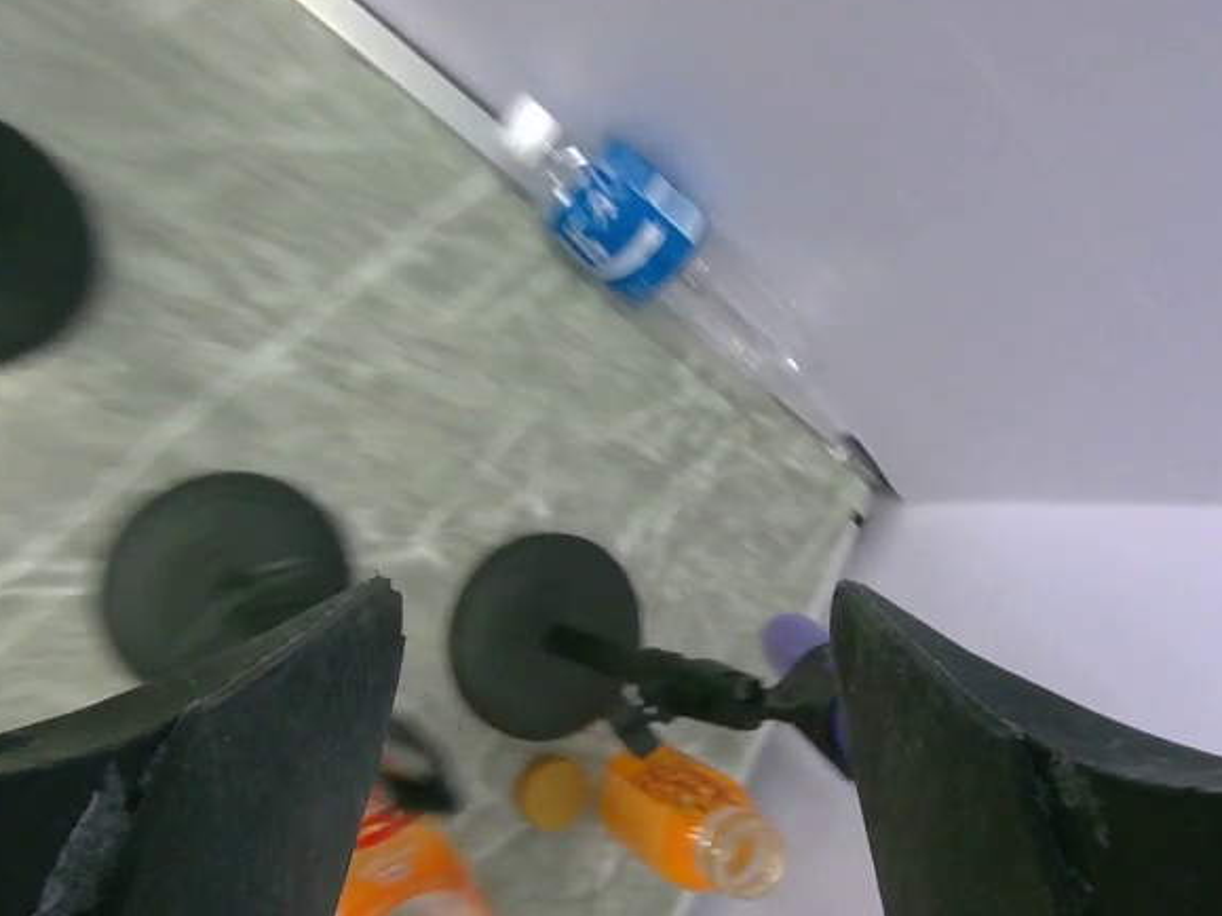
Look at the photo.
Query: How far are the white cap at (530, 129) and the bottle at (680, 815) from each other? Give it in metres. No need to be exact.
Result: Around 0.36 metres, point to point.
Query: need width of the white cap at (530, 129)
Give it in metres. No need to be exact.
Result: Probably around 0.03 metres.
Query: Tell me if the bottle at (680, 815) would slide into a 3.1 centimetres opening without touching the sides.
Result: no
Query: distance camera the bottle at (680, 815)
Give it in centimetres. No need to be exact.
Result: 42 centimetres from the camera.
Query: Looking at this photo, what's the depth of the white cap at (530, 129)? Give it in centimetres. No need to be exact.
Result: That's 43 centimetres.
